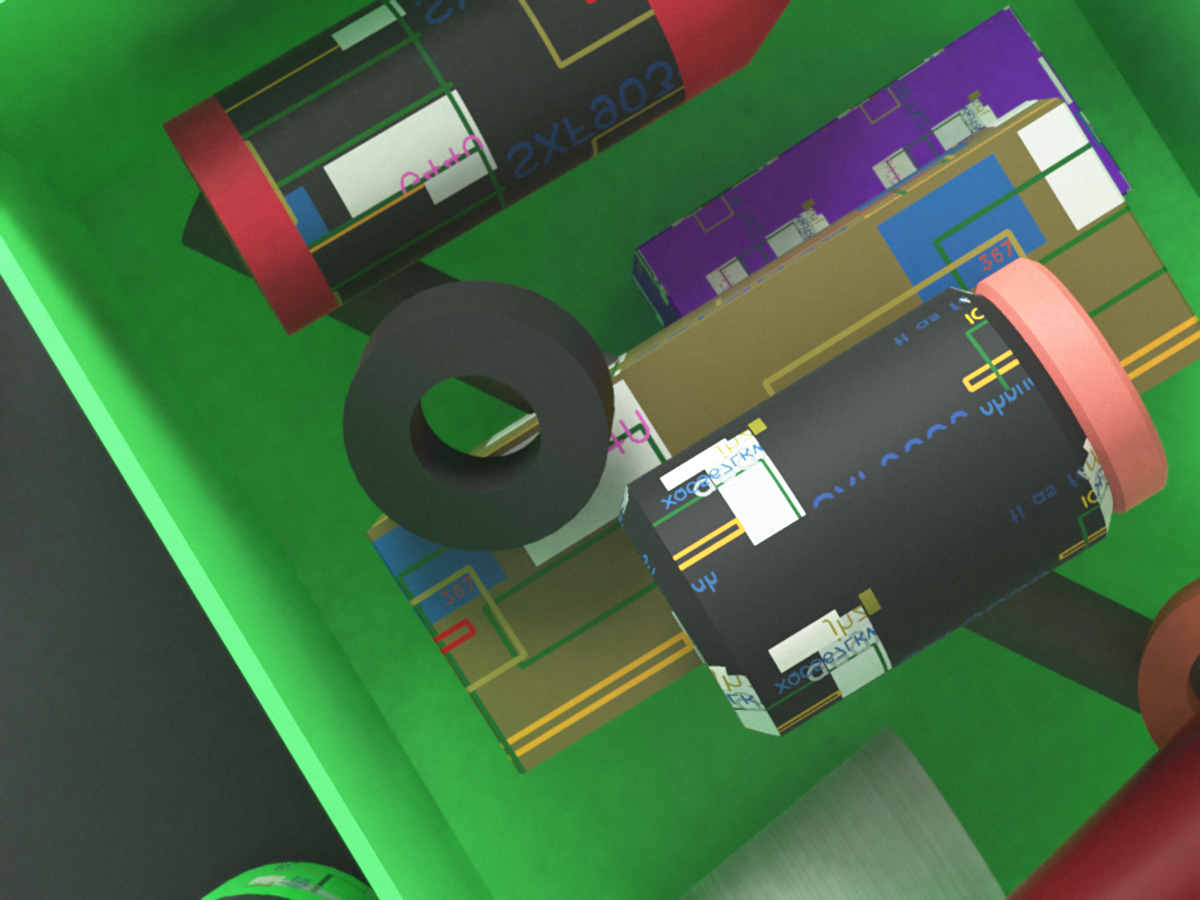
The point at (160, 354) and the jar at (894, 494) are 28.6 cm apart.
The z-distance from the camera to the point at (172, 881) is 84.4 cm.
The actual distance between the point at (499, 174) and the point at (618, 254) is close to 14.0 cm.
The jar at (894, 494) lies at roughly 63.7 cm from the camera.
